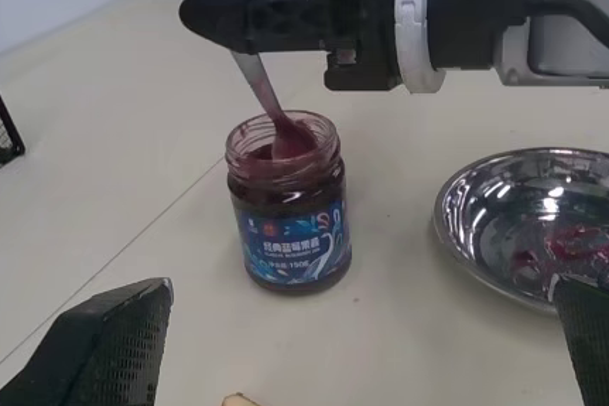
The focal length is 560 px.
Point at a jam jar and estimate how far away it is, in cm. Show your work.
Position in the image: (287, 200)
Endpoints: (235, 207), (344, 198)
Size in pixels = sqrt((344 - 235)**2 + (207 - 198)**2) = 109 px
Physical size ~ 4.9 cm
Distance from the camera = focal length * physical size / size in pixels = 560 * 4.9 / 109 = 25.2 cm
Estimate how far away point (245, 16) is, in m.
0.228
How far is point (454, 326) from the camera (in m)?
0.255
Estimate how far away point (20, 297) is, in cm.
29.9
